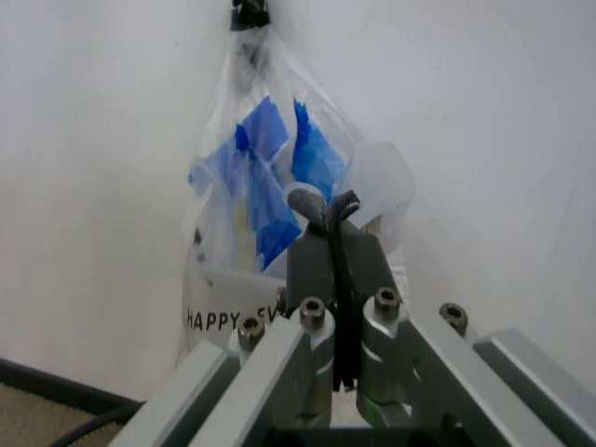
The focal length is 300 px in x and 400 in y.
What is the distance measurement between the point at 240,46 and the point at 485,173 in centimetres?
34.1

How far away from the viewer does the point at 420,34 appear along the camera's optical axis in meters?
0.36

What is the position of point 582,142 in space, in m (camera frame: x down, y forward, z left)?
(-0.071, 0.338, -0.327)

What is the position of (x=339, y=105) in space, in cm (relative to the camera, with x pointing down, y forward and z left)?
(-11.8, 39.6, -5.9)

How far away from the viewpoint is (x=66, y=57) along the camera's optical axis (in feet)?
1.59

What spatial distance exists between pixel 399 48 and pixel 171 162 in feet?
1.16

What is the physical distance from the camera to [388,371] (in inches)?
3.39

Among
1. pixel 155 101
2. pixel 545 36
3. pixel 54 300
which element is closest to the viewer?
pixel 545 36

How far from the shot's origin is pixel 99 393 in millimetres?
622

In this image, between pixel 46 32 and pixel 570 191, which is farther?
pixel 46 32

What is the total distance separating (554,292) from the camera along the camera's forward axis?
1.230ft

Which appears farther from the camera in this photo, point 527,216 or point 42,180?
point 42,180

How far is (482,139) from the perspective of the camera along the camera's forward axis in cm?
36.2

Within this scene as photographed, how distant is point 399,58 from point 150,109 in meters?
0.37

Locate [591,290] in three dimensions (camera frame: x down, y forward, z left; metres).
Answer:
(0.060, 0.364, -0.364)

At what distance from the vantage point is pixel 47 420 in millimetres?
627

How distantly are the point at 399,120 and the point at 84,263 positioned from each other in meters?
0.58

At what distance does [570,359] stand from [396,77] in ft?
1.16

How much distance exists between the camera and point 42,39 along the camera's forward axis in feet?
1.61

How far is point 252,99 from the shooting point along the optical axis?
1.381 ft

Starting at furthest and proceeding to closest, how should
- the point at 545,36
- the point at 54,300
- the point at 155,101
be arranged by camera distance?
1. the point at 54,300
2. the point at 155,101
3. the point at 545,36

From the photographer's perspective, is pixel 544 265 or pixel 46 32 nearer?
pixel 544 265

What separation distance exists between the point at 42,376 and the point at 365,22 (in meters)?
0.83
